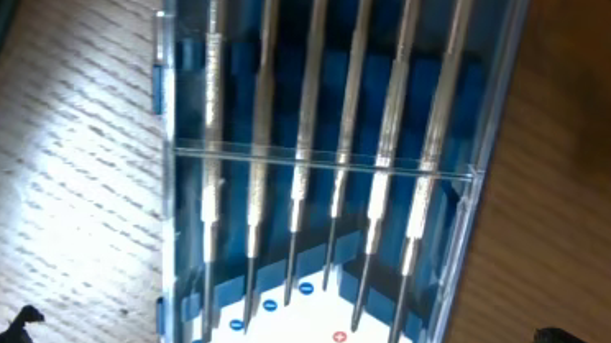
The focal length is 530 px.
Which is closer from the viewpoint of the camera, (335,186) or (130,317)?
(335,186)

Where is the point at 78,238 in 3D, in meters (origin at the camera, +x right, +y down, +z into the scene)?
(-0.062, 0.018, 0.143)

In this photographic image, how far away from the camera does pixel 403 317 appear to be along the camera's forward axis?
0.486ft

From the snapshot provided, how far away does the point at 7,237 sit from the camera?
0.467 ft

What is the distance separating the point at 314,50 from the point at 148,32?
3.8cm

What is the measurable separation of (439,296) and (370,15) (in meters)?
0.077

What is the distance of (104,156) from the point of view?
134 mm

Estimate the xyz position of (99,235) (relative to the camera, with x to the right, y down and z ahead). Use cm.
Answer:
(-5.6, 1.7, 14.2)

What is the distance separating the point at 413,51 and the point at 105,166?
81 millimetres

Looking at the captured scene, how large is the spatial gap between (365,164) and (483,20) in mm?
42

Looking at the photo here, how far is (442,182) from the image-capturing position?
13.2 cm

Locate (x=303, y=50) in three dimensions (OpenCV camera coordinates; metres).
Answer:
(-0.001, -0.027, 0.121)

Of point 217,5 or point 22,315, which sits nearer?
point 217,5

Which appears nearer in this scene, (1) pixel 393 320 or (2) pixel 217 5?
(2) pixel 217 5

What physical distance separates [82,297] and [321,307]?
0.069m

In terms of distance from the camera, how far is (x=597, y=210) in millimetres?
141

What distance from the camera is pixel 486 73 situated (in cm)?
12.6

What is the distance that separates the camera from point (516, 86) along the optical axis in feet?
0.420

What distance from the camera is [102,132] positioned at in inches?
5.16

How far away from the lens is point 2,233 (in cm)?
14.2
